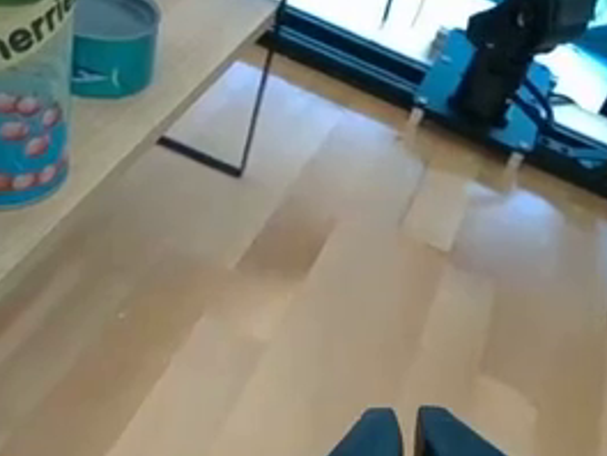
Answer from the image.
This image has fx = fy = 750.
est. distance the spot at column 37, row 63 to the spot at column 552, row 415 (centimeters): 40
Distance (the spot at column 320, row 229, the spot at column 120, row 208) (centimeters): 15
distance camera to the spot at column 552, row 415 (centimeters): 50
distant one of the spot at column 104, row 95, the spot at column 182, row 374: spot at column 182, row 374
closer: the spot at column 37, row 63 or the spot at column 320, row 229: spot at column 37, row 63
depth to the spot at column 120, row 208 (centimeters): 55
